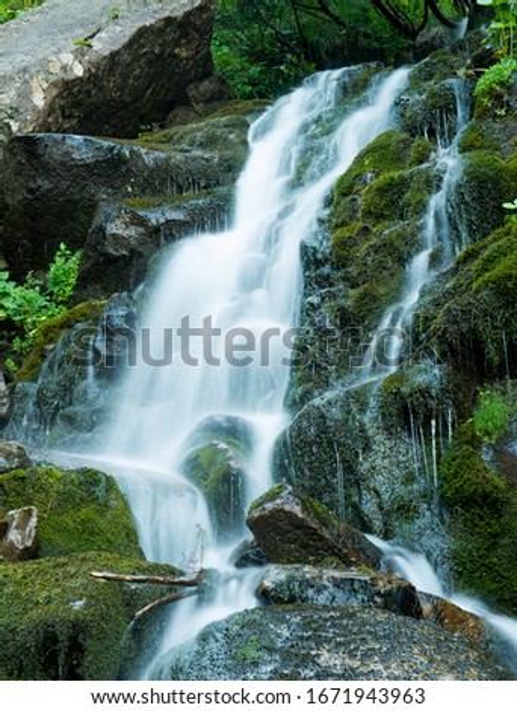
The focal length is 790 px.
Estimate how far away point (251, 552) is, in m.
4.980
